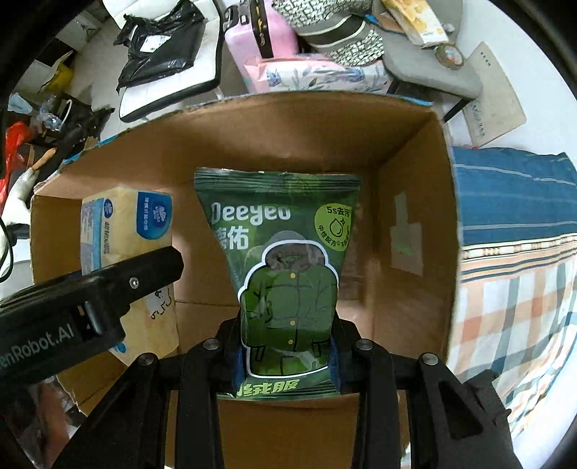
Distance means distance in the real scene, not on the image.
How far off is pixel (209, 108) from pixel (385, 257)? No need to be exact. Just about 15 centimeters.
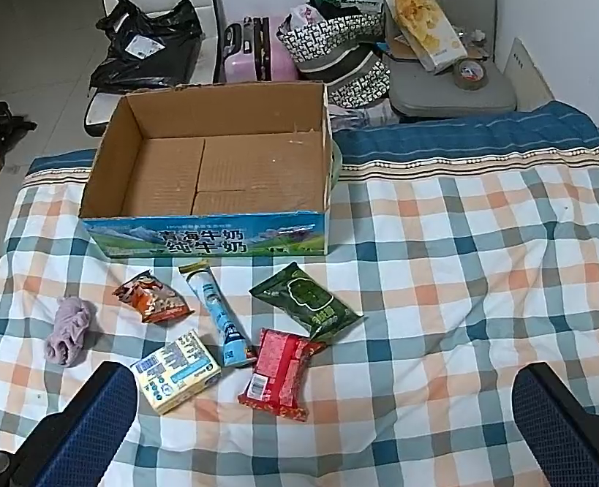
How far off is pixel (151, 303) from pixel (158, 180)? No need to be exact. Just about 24 centimeters.
